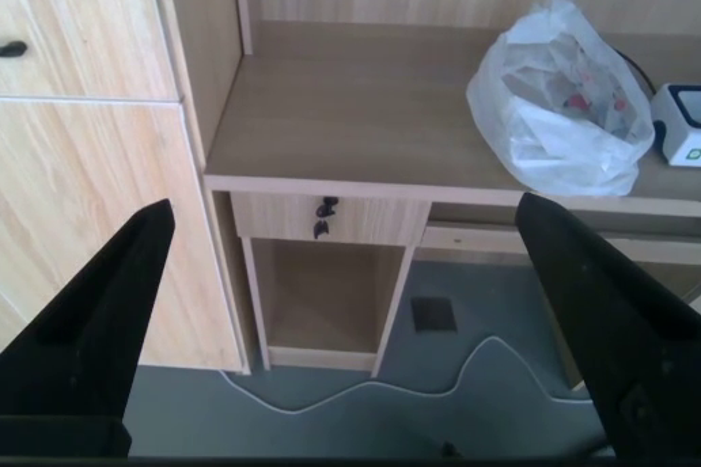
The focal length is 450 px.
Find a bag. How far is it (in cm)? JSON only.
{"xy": [556, 99], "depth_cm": 63.2}
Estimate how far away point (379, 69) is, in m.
0.677
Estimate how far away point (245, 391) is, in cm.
94.5
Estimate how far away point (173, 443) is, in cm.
88.1
